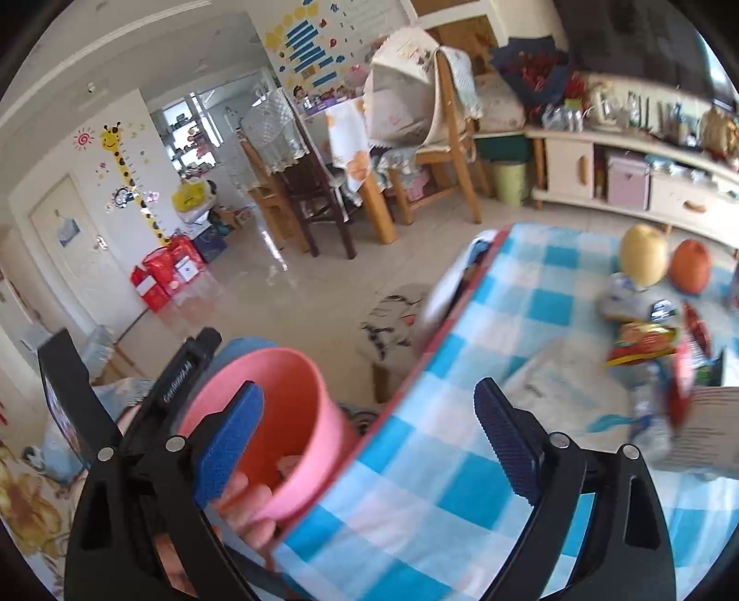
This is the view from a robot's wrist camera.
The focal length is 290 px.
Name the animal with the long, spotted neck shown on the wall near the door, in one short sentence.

It is a giraffe.

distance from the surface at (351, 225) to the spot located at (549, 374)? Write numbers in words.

One thousand seven hundred seventy-three millimetres.

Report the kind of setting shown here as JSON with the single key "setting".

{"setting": "home interior"}

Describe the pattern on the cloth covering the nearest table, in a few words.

Blue and white checks

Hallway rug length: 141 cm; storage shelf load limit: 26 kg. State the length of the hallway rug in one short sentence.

The hallway rug is 141 cm long.

